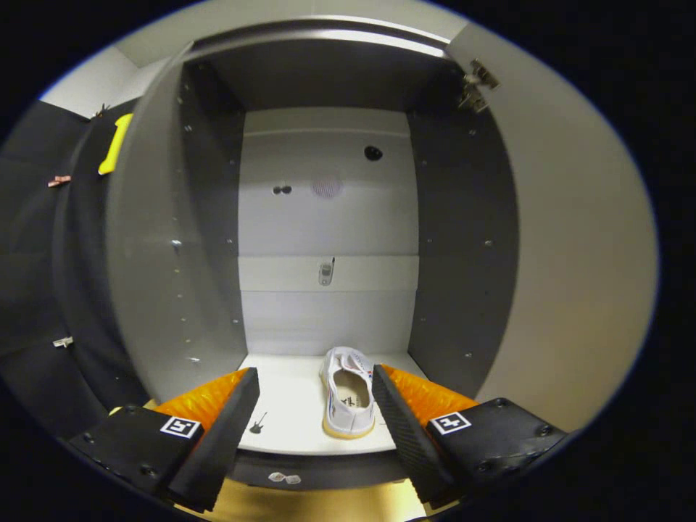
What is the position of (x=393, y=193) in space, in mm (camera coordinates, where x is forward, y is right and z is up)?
(415, 85, 140)

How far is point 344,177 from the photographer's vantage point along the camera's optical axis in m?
0.40

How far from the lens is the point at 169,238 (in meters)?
0.19

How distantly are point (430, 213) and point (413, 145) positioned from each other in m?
0.17

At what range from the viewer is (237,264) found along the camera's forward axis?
1.292 feet

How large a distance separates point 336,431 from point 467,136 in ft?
1.40

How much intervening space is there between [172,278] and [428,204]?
1.262 feet

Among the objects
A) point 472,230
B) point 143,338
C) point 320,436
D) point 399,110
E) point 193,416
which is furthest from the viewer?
point 399,110

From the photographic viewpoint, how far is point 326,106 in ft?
1.25

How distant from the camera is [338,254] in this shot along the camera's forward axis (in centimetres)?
41.7

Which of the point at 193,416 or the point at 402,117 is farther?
the point at 402,117

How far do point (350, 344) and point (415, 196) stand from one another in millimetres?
348

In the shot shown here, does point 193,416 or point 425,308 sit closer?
point 193,416

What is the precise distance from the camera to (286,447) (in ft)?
0.57

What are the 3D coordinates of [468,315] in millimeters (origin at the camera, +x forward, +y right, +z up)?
(261, 152, -75)

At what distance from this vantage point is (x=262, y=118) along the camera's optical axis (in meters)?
0.37

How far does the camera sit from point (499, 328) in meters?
0.20

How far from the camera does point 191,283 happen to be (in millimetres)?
236

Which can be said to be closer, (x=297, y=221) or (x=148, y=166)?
(x=148, y=166)

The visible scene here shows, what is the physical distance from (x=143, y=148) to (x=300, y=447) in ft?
1.25

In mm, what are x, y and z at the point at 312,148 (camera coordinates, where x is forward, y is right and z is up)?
(391, -59, 240)

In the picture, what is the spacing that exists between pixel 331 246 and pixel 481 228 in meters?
0.25

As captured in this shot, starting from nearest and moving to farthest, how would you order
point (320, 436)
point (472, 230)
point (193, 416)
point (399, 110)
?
point (193, 416), point (320, 436), point (472, 230), point (399, 110)
